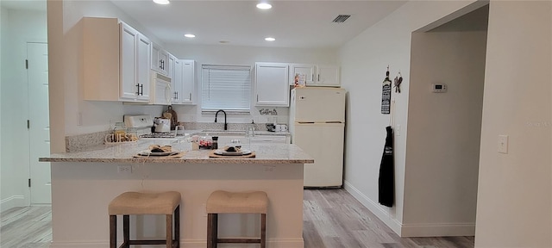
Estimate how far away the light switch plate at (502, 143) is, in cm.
189.8
